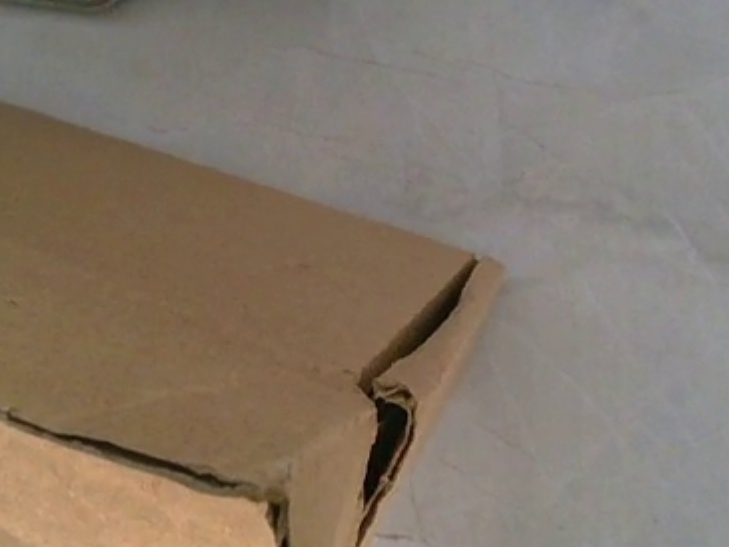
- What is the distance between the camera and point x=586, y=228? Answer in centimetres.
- I'd say 27.0 centimetres.
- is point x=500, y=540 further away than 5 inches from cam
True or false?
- true
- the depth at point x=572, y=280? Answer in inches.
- Roughly 10.6 inches.
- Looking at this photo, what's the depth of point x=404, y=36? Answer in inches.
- About 11.5 inches.
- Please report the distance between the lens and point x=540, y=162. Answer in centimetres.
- The camera is 27.6 centimetres from point x=540, y=162.
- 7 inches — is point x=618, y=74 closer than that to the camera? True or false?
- false
